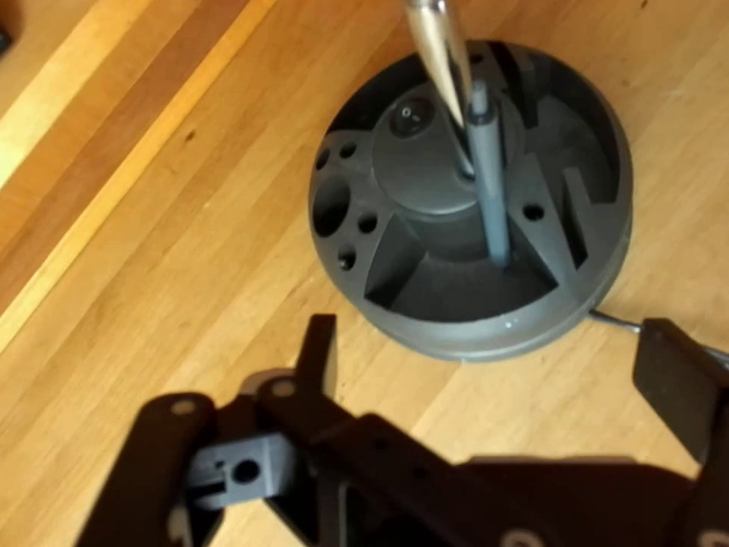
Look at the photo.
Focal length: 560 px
Input: What's the straight distance from the pen located at (490, 190) over to the metal stem located at (435, 38)? In centimetres, please. A rough figure will do.
Output: about 8 cm
Input: please estimate depth for point (318, 463)
In centimetres, please. A rough figure will do.
Output: about 9 cm
Input: please estimate depth for the pen located at (490, 190)
In centimetres, please. A rough figure will do.
Output: about 21 cm
Input: Estimate depth: the metal stem located at (435, 38). In centimetres, please. A rough figure will do.
Output: about 14 cm
Input: Say the depth of point (160, 325). In centimetres, please. A rough figure will do.
Output: about 37 cm
Input: Find the depth of point (418, 345). In centimetres, please. A rough figure will do.
Output: about 26 cm
Input: Give the 3D distance separating point (160, 325) and point (318, 463). In centimetres, please. A rough figure will do.
Output: about 31 cm
